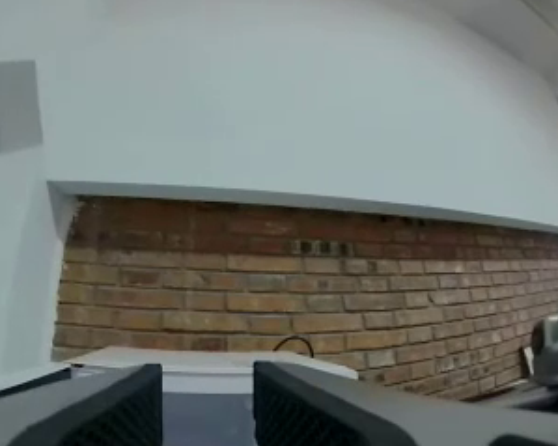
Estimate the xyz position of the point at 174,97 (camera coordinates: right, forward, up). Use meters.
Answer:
(-0.283, 0.724, 0.362)

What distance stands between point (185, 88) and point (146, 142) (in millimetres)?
219

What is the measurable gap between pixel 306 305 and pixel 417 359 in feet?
1.446

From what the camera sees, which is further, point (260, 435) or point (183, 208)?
point (183, 208)

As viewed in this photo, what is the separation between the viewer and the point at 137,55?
0.737m

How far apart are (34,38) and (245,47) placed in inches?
26.56

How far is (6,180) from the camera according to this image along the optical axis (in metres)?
0.469

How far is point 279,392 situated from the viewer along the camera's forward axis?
0.096m

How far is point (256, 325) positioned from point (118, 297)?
1.272 feet

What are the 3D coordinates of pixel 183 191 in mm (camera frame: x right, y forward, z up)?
(-242, 693, 84)

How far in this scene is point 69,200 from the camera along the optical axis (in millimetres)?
667

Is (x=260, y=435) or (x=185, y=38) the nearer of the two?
(x=260, y=435)

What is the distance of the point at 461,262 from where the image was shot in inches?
42.99

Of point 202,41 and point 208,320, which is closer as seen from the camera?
point 208,320

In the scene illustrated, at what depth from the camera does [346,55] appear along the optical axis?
102.1 centimetres

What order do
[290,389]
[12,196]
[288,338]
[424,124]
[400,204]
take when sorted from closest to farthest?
[290,389]
[12,196]
[288,338]
[400,204]
[424,124]

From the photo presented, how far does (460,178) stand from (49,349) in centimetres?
142.3

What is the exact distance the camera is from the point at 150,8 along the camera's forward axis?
83.3 centimetres

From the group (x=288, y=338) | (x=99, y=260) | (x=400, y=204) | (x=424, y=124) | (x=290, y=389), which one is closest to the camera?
(x=290, y=389)

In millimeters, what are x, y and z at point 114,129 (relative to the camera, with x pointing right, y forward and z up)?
(-423, 639, 255)

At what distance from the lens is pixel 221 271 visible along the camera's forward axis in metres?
0.775

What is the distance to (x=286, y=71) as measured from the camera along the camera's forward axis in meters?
0.886

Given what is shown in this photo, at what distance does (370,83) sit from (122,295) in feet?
3.598
